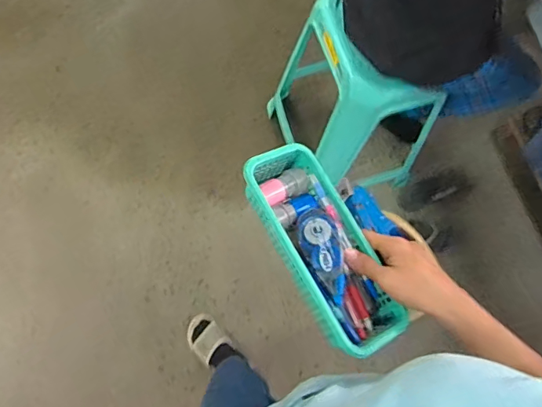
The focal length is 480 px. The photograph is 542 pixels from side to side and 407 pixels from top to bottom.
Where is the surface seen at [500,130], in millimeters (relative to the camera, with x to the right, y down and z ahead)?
(849, -268, 1767)

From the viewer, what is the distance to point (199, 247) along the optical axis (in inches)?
63.03

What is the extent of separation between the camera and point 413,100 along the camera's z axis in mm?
1125

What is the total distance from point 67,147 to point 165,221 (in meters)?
0.464

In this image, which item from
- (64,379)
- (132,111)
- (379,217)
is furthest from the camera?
(132,111)

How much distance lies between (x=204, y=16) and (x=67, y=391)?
143.4cm

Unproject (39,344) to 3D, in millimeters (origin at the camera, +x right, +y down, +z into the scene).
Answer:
(-744, 453, 1538)

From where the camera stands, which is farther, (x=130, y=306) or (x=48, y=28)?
(x=48, y=28)

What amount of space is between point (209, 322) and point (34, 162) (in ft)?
2.769

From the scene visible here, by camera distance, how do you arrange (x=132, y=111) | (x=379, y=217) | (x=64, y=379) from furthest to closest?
(x=132, y=111)
(x=64, y=379)
(x=379, y=217)

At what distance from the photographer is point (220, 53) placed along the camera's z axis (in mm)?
1872

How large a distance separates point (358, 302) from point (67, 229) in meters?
1.356

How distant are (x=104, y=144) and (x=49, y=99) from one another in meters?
0.321

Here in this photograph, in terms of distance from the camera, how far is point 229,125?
1.808 m

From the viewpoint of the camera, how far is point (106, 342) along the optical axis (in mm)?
1541

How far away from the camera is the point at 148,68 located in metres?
1.820

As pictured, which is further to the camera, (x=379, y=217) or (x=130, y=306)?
(x=130, y=306)

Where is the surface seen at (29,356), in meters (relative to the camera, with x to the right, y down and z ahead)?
(-0.771, 0.487, 1.525)

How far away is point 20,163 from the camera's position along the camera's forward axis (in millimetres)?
1689

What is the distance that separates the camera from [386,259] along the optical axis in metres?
0.506

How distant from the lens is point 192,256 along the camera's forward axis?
1.581 m

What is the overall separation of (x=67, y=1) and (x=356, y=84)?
4.472 ft

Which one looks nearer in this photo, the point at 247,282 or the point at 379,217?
the point at 379,217
